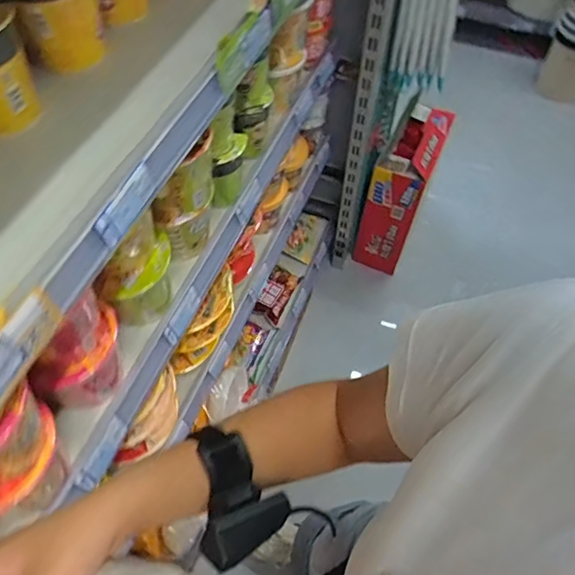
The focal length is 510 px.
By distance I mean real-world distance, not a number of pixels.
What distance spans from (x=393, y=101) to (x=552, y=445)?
151.3 cm

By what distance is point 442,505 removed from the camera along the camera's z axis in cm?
24.3

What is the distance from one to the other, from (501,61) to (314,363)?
1634 millimetres

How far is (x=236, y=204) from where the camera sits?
898 mm

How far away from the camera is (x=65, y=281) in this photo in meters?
0.474

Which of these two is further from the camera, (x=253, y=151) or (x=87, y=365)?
(x=253, y=151)

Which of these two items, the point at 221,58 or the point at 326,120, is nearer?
the point at 221,58

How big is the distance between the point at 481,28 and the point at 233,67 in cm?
187.9

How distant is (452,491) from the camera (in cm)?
23.9

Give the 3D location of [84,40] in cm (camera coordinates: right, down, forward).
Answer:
(-25.6, -31.1, 64.4)

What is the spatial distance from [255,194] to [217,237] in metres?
0.139

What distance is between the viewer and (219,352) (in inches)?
42.11

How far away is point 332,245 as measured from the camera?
178.2 cm

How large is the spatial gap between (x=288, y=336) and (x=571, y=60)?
1.724m

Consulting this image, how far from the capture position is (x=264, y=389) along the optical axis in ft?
4.186

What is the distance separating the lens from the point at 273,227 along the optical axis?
125.9 centimetres

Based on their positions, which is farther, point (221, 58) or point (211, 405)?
point (211, 405)

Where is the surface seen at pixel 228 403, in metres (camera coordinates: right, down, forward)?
(-0.131, 0.255, 1.131)

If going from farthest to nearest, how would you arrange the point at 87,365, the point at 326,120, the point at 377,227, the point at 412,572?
the point at 377,227, the point at 326,120, the point at 87,365, the point at 412,572

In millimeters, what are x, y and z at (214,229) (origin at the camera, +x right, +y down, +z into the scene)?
(-124, -97, 865)

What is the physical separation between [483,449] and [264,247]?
3.430 feet

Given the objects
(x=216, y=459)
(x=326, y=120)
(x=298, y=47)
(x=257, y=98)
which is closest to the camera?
(x=216, y=459)

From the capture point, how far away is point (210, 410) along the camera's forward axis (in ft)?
3.582
